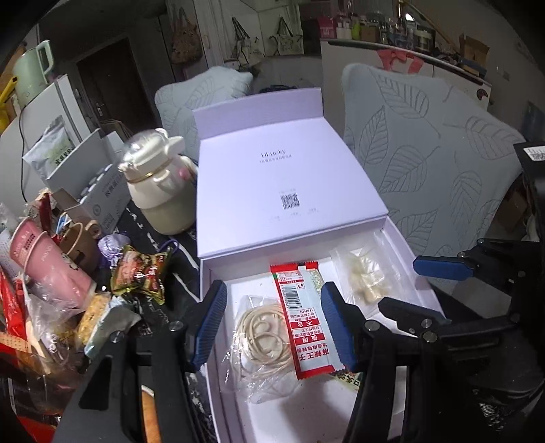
- Camera-to-red-and-white snack packet at pixel 303,320 range? Use a full sentence.
- The red-and-white snack packet at pixel 303,320 appears at a camera distance of 18.2 centimetres.
- Of the two, the spot at 209,321 and the crowded tabletop at pixel 181,245, which one is farther back? Use a full sentence.
- Checking the spot at 209,321 against the crowded tabletop at pixel 181,245, the farther from the camera turns out to be the crowded tabletop at pixel 181,245.
- Along the viewing direction, how far away is the white box at pixel 392,225? Use a full sentence.
- The picture puts the white box at pixel 392,225 at a depth of 21.1 centimetres.
- Determine whether the spot at 338,311 is positioned at a distance of less than 4 centimetres from the camera.
- No
